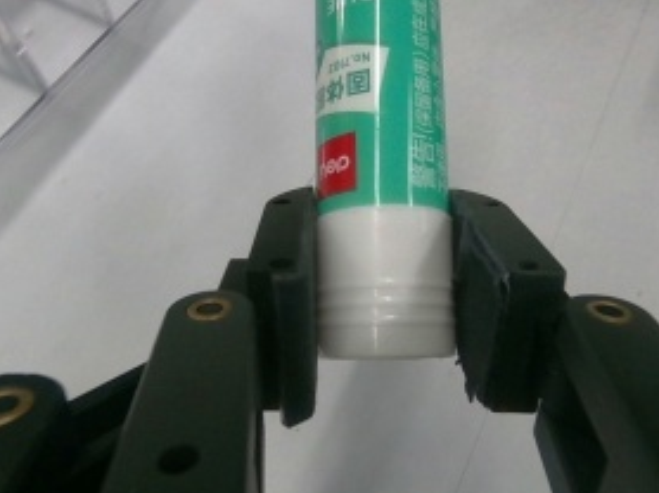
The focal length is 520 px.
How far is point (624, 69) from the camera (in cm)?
22.8
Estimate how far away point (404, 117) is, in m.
0.087
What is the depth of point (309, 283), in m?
0.075
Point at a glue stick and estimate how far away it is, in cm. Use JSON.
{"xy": [385, 311], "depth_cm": 8.2}
